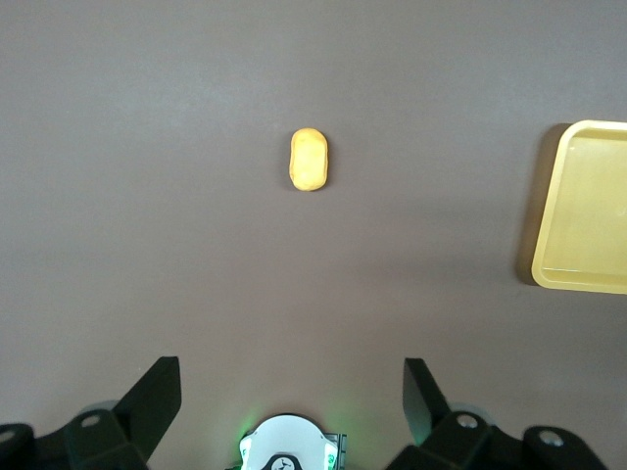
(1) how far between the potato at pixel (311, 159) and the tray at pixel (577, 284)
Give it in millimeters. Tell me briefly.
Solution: About 471 millimetres.
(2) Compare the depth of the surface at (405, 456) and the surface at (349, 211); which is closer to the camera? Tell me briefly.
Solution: Going with the surface at (405, 456).
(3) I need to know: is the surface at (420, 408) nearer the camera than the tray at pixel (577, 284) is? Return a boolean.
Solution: true
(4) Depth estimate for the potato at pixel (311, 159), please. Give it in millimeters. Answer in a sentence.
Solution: I'd say 557 millimetres.
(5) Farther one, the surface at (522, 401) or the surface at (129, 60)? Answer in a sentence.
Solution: The surface at (522, 401) is the farther one.
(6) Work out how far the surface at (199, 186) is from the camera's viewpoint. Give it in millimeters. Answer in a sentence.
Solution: Its depth is about 616 millimetres.
